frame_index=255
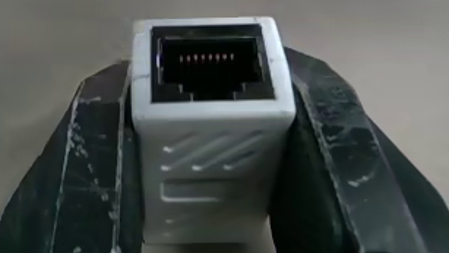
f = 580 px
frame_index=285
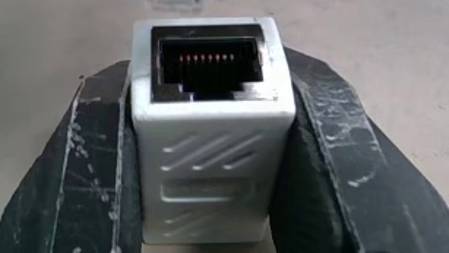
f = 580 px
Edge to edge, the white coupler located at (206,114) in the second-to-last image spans 2.0 centimeters.
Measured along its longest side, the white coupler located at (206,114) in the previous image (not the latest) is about 3.4 centimeters.
